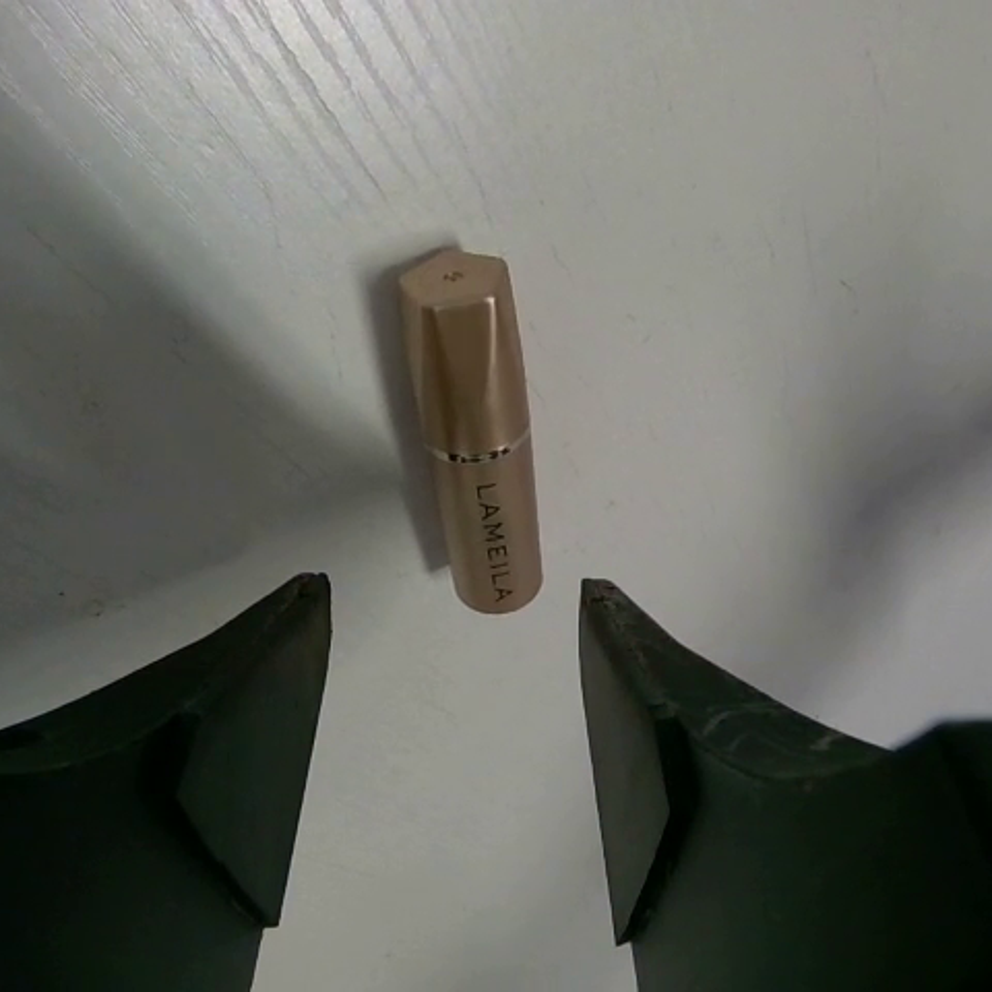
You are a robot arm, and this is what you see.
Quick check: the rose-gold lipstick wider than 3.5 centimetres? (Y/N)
N

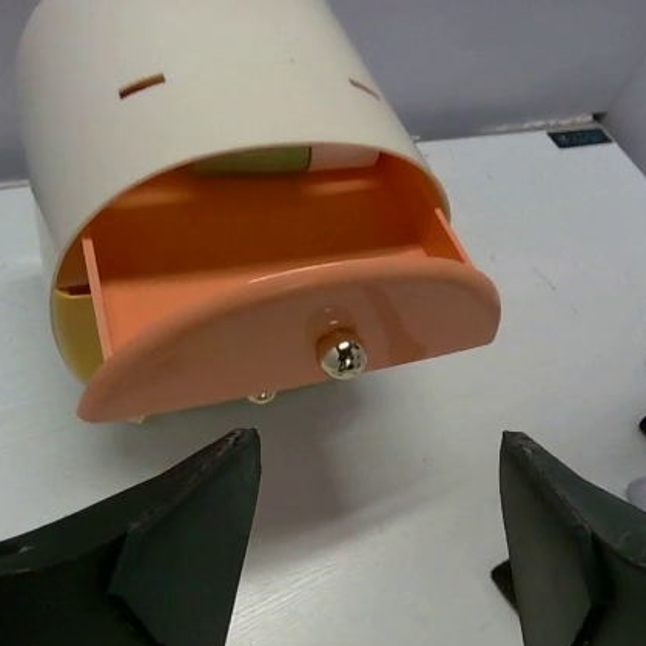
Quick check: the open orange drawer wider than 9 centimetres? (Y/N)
Y

